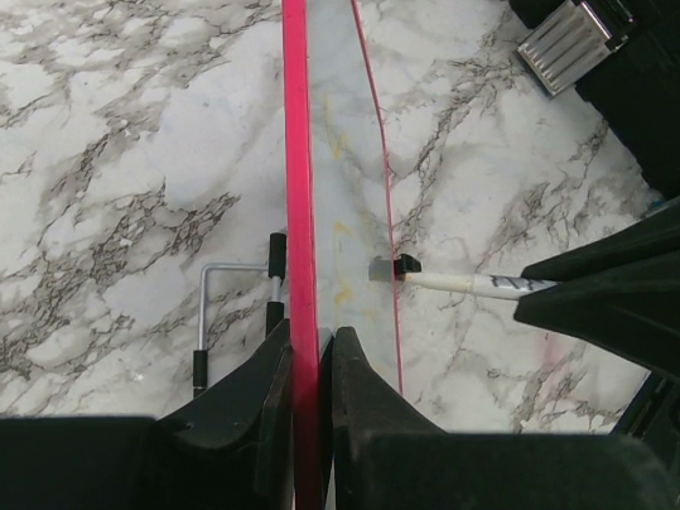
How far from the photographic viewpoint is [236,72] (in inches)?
16.50

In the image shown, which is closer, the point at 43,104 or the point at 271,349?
the point at 271,349

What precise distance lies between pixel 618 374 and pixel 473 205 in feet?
0.707

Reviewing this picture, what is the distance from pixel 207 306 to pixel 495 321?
0.249 metres

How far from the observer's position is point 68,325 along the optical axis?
332 millimetres

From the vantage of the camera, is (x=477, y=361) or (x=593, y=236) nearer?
(x=477, y=361)

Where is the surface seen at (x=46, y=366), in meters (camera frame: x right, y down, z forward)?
(-0.196, 0.074, 0.321)

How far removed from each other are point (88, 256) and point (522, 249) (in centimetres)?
37.2

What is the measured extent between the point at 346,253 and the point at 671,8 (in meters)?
0.418

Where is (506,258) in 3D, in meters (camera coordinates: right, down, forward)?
(0.155, 0.003, 0.461)

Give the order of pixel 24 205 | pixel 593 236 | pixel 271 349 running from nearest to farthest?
pixel 271 349
pixel 24 205
pixel 593 236

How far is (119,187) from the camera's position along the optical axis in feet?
1.197

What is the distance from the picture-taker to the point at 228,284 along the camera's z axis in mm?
373

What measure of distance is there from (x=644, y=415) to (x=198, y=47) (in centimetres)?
52.5

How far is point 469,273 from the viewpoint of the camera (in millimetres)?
444

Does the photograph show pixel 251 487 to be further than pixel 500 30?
No

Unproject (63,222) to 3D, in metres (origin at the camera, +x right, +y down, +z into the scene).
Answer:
(-0.196, -0.023, 0.347)

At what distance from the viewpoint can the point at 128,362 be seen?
338 millimetres

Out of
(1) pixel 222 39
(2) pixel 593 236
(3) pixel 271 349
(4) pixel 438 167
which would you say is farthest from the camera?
(2) pixel 593 236

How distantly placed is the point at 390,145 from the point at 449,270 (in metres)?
0.124

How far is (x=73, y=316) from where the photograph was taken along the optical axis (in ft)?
1.096

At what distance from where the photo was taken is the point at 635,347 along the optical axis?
0.197m

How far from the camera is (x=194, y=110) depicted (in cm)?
39.9
